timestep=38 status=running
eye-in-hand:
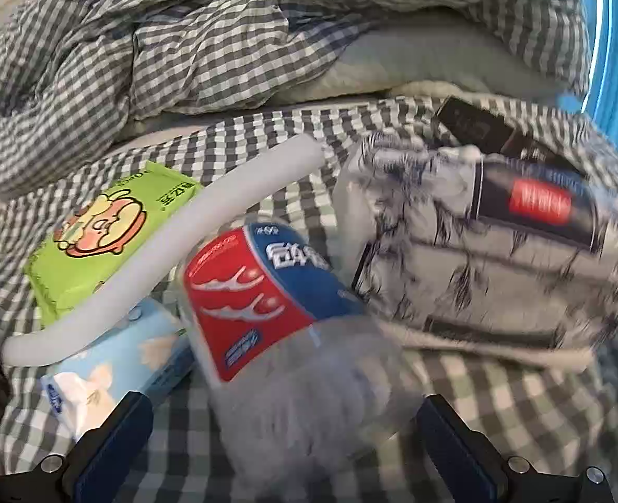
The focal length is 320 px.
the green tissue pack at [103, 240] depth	16.6 cm
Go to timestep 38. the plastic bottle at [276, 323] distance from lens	8.3 cm
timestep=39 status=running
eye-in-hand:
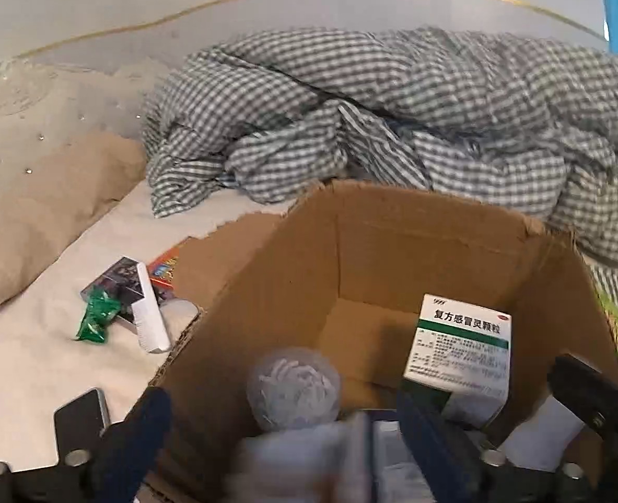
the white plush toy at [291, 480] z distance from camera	14.6 cm
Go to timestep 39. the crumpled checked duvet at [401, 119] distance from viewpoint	52.6 cm
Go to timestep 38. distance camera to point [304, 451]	7.1 cm
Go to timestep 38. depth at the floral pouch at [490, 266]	7.8 cm
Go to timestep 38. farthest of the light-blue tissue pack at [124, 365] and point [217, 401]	The light-blue tissue pack at [124, 365]
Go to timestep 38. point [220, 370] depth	8.2 cm
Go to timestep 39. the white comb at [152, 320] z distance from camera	35.0 cm
